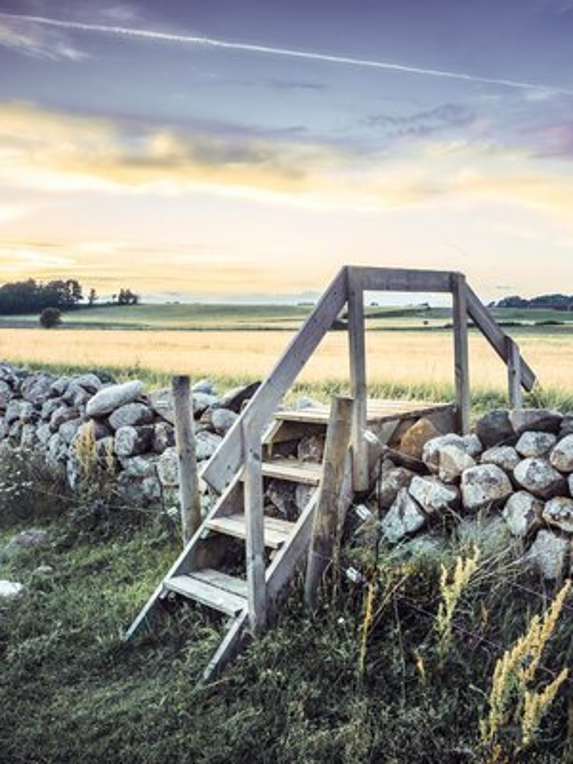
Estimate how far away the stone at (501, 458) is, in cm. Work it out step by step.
Edges: (483, 451), (518, 462)
Physical size ≈ 29.9 cm
Apparent size = √((518 - 483)² + (462 - 451)²) = 37 px
Focal length ≈ 680 px
Depth = focal length × physical size / apparent size = 680 × 29.9 / 37 = 549.5 cm
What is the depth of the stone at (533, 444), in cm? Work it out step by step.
Edges: (515, 444), (554, 444)
Physical size ≈ 31.2 cm
Apparent size = 554 - 515 = 39 px
Depth = focal length × physical size / apparent size = 680 × 31.2 / 39 = 544.0 cm
